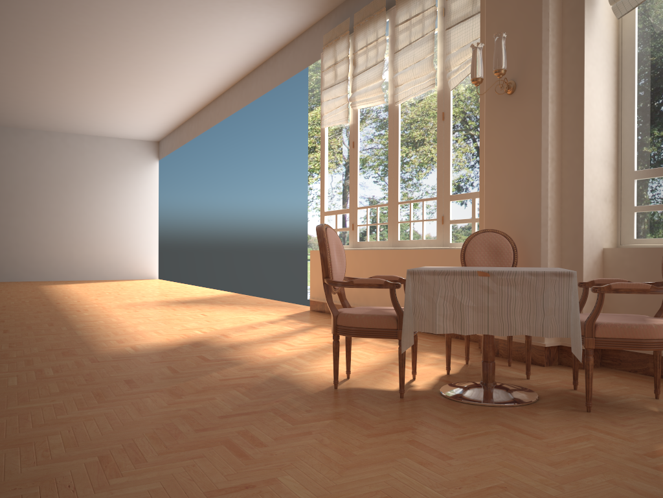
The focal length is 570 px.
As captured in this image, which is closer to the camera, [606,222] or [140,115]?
[606,222]

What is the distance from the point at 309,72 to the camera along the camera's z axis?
45.7ft

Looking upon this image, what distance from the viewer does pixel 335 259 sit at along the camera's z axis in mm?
3258

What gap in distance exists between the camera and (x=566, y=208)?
3.88 m

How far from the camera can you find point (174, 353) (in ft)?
14.2

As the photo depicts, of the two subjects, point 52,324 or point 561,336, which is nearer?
point 561,336

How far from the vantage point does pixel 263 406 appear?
9.27 feet

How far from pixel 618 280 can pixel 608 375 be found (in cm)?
78

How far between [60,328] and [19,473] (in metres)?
4.11

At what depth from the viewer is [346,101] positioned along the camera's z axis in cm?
705

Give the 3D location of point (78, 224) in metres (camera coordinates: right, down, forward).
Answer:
(-6.93, -0.87, 15.69)

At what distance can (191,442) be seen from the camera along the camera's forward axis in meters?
2.29

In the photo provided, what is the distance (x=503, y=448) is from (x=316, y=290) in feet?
17.5

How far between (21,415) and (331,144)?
18.0ft

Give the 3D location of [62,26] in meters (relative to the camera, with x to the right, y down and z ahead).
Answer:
(-3.87, -3.29, 8.26)

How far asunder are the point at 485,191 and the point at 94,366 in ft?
9.98

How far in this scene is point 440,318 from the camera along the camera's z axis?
2767 millimetres

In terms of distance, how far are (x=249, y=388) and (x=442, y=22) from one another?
4.09 metres

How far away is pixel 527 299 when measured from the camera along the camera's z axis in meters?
2.68

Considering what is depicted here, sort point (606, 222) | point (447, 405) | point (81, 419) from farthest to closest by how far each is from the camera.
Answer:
point (606, 222), point (447, 405), point (81, 419)

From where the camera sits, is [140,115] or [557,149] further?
[140,115]

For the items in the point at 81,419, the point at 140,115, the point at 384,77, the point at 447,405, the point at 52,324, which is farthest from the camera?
the point at 140,115

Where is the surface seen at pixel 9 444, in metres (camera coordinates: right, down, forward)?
(-1.27, 0.74, 2.25)
